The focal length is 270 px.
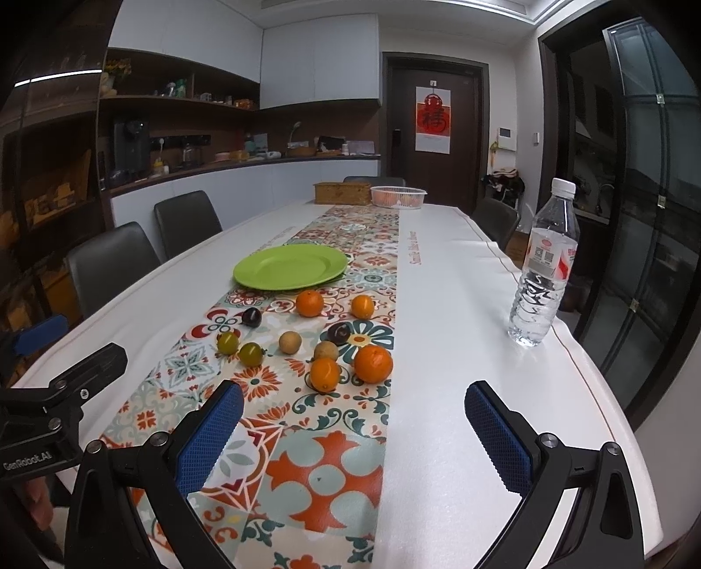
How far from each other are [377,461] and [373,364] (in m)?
0.09

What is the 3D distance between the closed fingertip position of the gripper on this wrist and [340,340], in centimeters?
18.9

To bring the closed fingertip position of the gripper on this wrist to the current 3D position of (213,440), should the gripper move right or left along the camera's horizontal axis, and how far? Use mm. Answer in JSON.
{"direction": "left", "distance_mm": 51}

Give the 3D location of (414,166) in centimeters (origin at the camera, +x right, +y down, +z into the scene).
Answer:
(56.8, -128.1, 228.7)

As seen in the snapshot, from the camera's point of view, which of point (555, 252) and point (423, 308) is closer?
point (555, 252)

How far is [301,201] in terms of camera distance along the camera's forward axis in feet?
4.32

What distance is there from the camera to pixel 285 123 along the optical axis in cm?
205.1

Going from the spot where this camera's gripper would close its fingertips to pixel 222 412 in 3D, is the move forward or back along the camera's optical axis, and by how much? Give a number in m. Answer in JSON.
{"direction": "back", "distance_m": 0.042}

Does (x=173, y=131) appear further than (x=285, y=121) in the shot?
No

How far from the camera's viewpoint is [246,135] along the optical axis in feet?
6.95

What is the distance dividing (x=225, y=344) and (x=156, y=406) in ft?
0.38

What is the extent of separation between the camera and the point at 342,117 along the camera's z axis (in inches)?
78.04

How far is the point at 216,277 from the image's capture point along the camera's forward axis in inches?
19.65

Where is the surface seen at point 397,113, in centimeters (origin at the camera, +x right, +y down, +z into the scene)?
(39.7, -175.8, 206.1)

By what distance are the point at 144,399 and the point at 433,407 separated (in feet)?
1.03

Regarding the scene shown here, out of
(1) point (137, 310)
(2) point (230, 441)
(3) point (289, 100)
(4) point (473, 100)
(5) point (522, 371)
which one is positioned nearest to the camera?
(2) point (230, 441)

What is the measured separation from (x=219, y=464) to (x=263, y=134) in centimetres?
271.7

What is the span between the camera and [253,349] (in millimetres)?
280

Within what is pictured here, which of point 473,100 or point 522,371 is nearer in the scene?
point 522,371

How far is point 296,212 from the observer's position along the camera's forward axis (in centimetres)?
104.8

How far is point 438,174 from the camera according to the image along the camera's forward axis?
7.487 ft

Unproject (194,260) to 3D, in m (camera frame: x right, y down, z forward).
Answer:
(-0.408, -0.106, 0.599)

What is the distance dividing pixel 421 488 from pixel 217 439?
0.16 meters

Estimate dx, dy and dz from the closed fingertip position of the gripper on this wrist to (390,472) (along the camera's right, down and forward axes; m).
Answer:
(0.027, 0.100, 0.053)

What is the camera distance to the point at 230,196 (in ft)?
4.94

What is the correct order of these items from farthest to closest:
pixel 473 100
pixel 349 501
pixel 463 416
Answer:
pixel 473 100
pixel 463 416
pixel 349 501

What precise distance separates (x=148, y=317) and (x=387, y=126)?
2.38 metres
